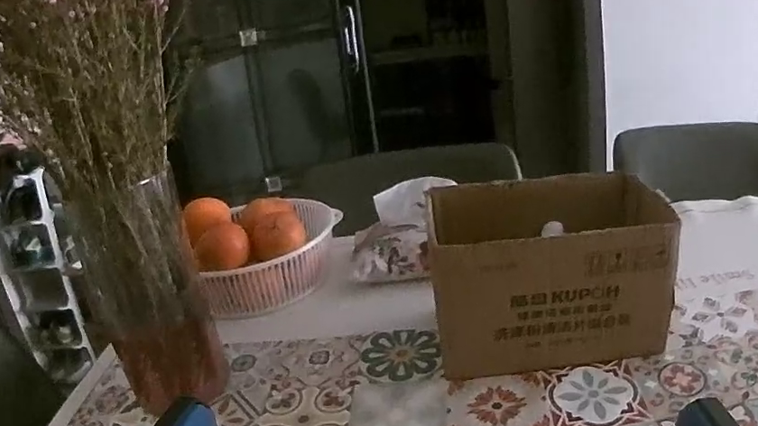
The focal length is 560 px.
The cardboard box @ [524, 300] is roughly 9 inches across.
